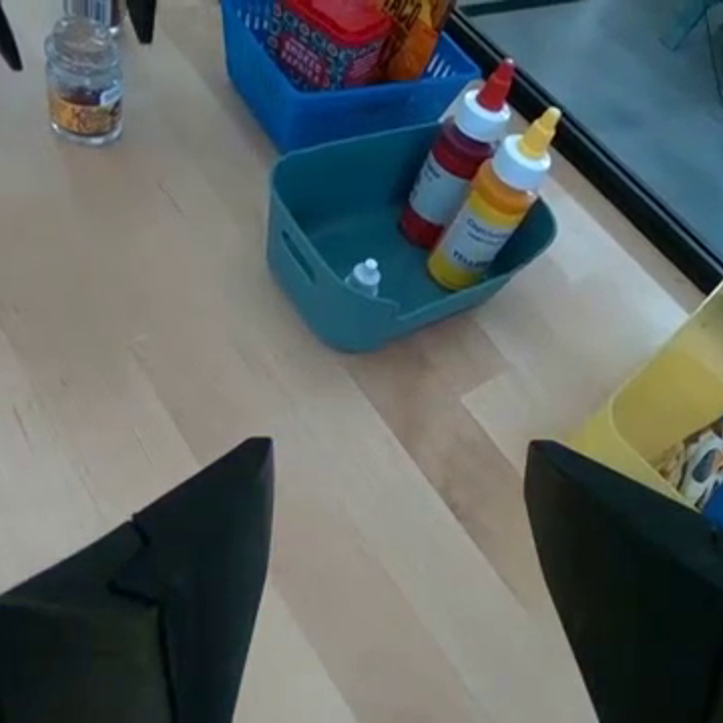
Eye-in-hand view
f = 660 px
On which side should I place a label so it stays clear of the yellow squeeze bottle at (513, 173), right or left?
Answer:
left
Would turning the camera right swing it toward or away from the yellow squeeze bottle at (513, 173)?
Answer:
toward
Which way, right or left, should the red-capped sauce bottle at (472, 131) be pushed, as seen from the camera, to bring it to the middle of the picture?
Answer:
left
